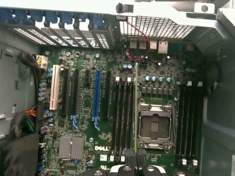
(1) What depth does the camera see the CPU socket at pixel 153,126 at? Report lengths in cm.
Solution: approx. 33.2 centimeters
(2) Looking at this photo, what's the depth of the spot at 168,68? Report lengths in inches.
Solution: approx. 13.2 inches
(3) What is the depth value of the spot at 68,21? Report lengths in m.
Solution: approx. 0.232 meters
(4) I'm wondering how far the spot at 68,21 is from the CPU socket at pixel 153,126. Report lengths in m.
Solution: approx. 0.233 meters
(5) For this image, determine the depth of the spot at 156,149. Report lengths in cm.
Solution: approx. 33.3 centimeters
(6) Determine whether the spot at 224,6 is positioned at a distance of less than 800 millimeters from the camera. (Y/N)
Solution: Y
